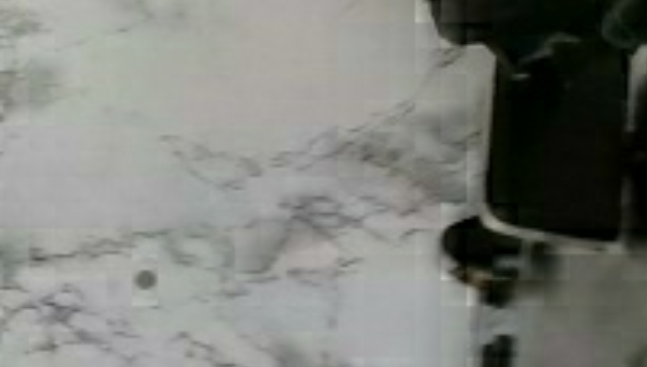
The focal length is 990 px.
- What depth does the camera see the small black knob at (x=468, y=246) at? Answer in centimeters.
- 26.2 cm.
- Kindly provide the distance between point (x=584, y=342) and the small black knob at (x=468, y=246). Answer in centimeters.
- 6.3 cm.
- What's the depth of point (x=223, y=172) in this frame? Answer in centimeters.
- 32.8 cm.
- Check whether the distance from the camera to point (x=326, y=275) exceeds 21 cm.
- Yes.
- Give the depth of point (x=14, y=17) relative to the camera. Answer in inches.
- 13.3 in.
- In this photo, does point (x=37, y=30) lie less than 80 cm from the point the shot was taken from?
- Yes.
